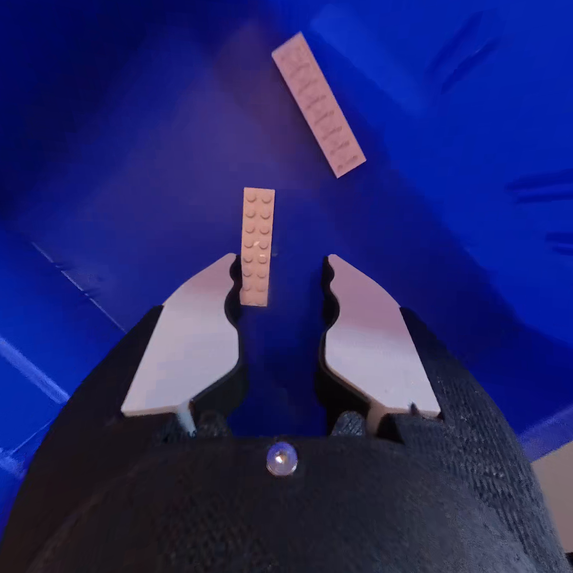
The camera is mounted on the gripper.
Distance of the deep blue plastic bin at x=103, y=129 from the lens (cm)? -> Its depth is about 13.5 centimeters.
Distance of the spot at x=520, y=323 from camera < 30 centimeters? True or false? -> true
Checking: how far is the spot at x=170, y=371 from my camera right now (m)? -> Close to 0.071 meters.
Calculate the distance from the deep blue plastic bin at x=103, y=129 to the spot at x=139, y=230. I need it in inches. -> Just about 2.1 inches.
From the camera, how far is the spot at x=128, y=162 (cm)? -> I'd say 13.9 centimeters.
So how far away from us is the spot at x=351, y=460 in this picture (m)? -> About 0.051 meters from the camera.
